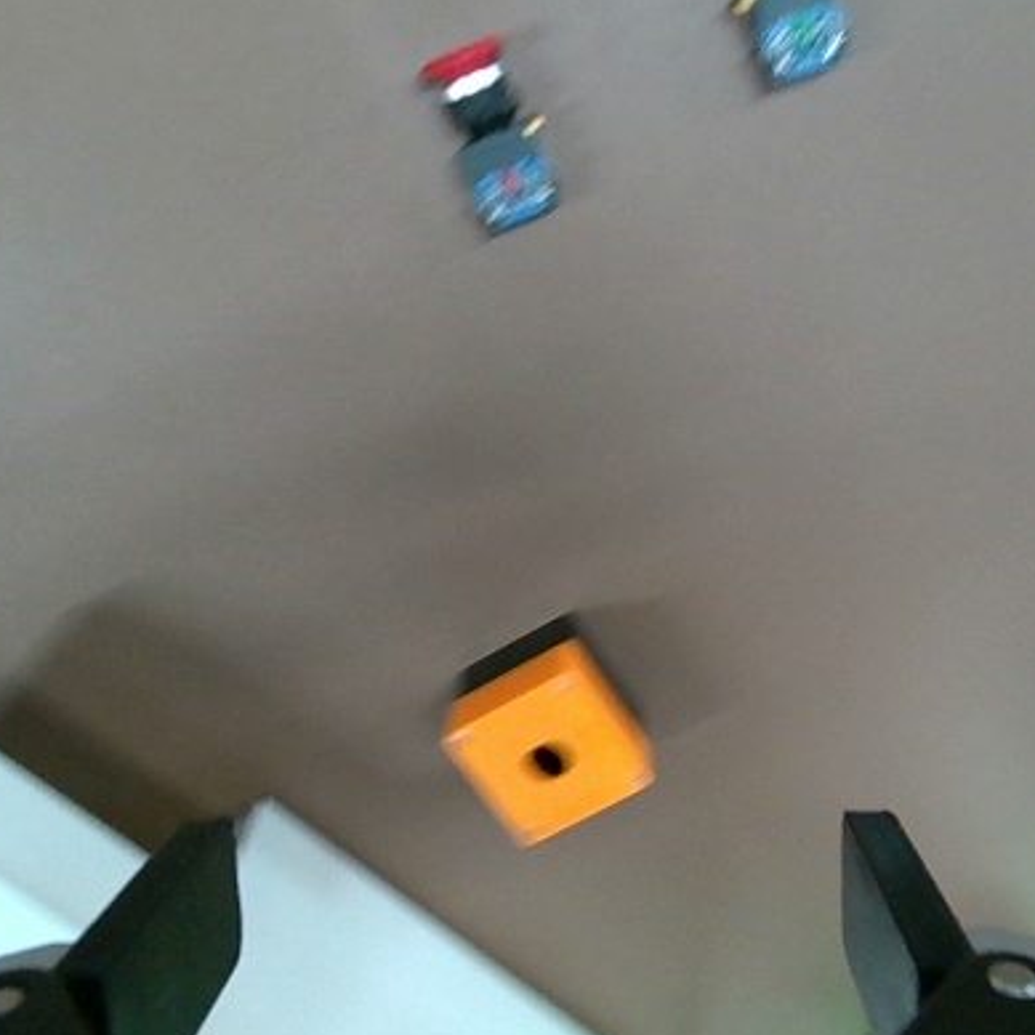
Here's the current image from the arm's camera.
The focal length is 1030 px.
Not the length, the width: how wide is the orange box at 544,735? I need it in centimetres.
I'd put it at 8.6 cm.
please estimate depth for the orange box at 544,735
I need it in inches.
About 20.0 in.
